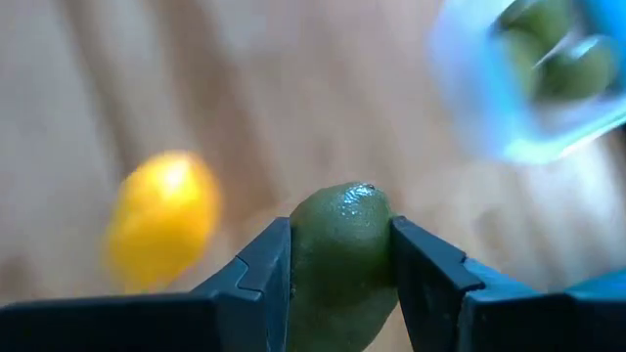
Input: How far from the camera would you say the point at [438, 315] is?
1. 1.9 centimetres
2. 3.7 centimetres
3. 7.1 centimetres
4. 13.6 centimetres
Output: 3.
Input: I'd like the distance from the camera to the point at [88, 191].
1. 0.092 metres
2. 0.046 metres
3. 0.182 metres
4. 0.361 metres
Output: 3.
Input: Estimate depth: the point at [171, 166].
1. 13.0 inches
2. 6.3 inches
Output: 2.
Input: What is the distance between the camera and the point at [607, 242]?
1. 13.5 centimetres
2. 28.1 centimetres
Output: 2.
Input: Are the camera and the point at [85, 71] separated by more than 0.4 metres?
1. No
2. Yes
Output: 1.
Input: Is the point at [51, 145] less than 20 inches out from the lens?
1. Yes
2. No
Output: 1.
